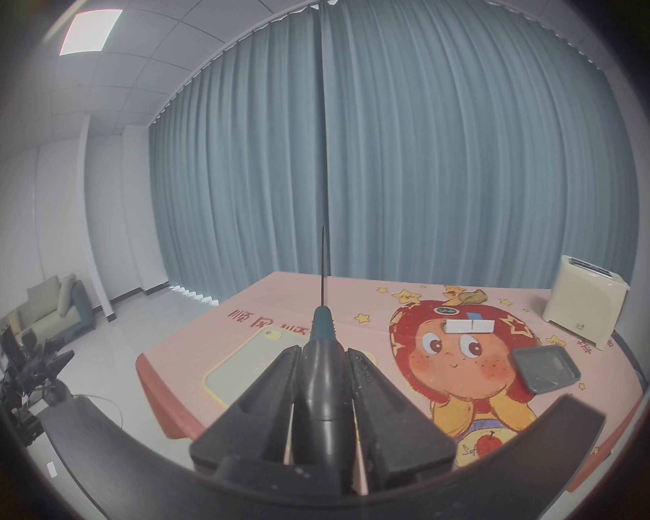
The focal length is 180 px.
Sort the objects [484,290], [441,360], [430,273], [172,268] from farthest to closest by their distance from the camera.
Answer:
[172,268] > [430,273] > [484,290] > [441,360]

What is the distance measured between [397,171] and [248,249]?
1305 mm

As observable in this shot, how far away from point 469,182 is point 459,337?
35.16 inches

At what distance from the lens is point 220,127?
48.04 inches

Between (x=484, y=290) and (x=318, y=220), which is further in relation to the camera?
(x=318, y=220)

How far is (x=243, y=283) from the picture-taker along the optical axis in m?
1.650

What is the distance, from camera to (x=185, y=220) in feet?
5.720

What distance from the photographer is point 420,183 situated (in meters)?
0.885

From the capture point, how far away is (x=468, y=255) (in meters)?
0.864

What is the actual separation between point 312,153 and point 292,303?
3.103 ft

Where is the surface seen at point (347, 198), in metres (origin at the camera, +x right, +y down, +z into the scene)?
(0.133, -0.377, 1.047)

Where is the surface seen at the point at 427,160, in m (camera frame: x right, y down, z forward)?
(0.573, -0.558, 0.820)

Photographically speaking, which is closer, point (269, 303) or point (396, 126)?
point (269, 303)

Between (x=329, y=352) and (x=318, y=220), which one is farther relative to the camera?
(x=318, y=220)

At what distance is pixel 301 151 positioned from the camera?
104.2cm

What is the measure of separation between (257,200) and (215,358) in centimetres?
128.4

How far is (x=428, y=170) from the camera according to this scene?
0.836 meters

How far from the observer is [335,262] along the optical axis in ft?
3.757

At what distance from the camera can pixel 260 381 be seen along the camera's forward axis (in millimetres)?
59

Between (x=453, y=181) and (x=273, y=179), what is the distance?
116.8cm

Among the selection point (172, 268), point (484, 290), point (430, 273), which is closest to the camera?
point (484, 290)

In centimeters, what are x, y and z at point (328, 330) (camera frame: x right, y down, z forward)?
(0.1, 3.4, 8.2)

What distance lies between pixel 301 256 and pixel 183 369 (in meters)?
1.057
